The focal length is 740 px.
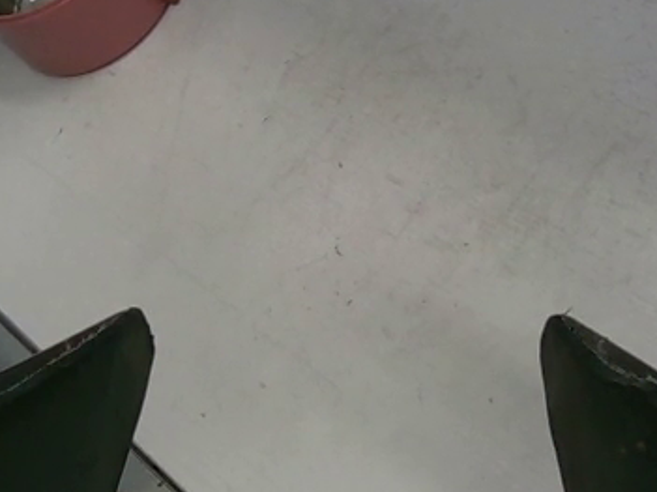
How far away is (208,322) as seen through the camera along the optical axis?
17.23 inches

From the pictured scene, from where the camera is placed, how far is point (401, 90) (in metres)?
0.46

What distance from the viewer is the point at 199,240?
18.26 inches

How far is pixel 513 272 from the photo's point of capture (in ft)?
1.26

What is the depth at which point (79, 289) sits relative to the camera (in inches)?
18.92

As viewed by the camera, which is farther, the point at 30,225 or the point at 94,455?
the point at 30,225

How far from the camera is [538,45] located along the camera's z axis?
0.44 meters

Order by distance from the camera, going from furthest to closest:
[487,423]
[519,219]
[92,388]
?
[519,219] > [487,423] > [92,388]

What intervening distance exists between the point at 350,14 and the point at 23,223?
268mm

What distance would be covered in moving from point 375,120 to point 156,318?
181 millimetres

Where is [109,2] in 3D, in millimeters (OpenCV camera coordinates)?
(-151, -168, 515)

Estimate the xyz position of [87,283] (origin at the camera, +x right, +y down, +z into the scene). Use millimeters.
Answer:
(-154, 24, 480)

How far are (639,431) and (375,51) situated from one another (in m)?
0.41

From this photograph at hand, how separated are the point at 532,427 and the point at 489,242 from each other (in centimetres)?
10.2

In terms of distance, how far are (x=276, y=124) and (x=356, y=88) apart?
5.7 cm

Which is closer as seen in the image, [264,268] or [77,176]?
[264,268]

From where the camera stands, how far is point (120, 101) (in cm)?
53.5

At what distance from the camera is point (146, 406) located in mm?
429

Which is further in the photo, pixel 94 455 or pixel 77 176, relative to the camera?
pixel 77 176

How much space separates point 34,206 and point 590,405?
18.89 inches

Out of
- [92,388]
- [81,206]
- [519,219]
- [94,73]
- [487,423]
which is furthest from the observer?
[94,73]

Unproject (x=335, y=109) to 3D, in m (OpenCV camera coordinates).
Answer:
(0.005, -0.087, 0.468)

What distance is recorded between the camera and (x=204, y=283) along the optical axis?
0.45 metres
